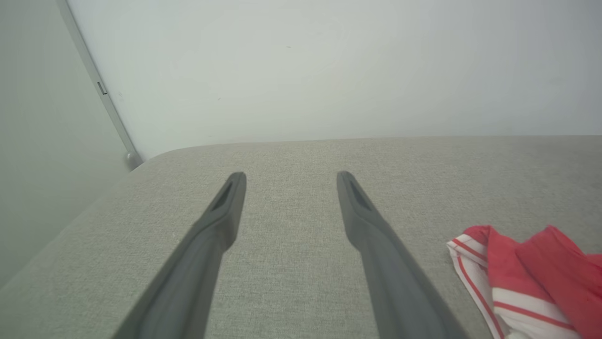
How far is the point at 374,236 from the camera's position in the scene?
7.1cm

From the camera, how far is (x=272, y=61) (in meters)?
0.581

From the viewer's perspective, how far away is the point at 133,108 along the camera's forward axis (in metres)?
0.696

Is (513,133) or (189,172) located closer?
(189,172)

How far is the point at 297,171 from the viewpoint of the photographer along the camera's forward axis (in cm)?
35.7

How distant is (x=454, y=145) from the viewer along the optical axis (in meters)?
0.395

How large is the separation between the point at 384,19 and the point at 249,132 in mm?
449

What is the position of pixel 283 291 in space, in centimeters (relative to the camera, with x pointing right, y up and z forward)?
(-1.6, -11.2, 19.8)

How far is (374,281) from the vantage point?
66mm

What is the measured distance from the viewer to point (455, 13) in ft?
1.599

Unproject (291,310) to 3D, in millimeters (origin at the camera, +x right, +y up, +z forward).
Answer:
(-8, -121, 185)

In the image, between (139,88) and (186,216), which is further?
(139,88)

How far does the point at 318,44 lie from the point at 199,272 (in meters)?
0.579

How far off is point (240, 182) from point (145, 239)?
0.789 ft

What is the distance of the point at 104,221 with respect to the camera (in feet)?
0.996

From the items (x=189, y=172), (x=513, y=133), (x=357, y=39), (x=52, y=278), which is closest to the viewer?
(x=52, y=278)

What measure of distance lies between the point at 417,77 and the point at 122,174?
912 millimetres
